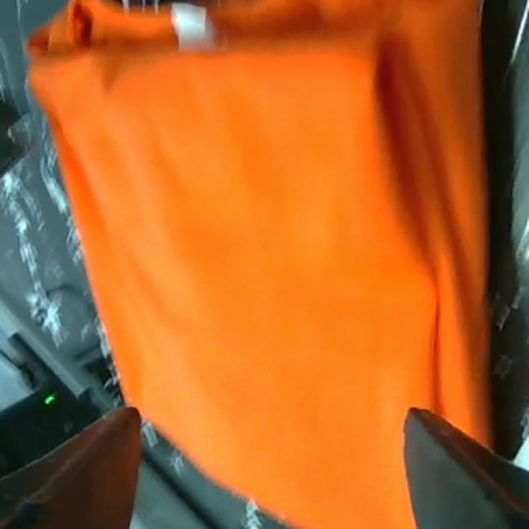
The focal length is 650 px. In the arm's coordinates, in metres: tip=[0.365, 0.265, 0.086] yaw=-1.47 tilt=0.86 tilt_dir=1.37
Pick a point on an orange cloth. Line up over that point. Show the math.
Orange cloth: pixel (276, 188)
Where the gripper would land: (421, 323)
Error right in the picture ≈ -0.050 m
Error up in the picture ≈ 0.027 m
Picture right, in the arm's axes = (cos(yaw), sin(yaw)) = (cos(-1.47), sin(-1.47)) = (0.101, -0.995)
Picture up, in the arm's axes = (-sin(yaw), cos(yaw)) = (0.995, 0.101)
Move = error right · picture right + error up · picture up = -0.050 · (0.101, -0.995) + 0.027 · (0.995, 0.101) = (0.022, 0.052) m
New position = tip + move = (0.365, 0.265) + (0.022, 0.052) = (0.387, 0.317) m
Distance to move = √(0.022² + 0.052²) = 0.056 m
Lined up before the move (within 0.02 m)? 0.056 ≥ 0.02, so no
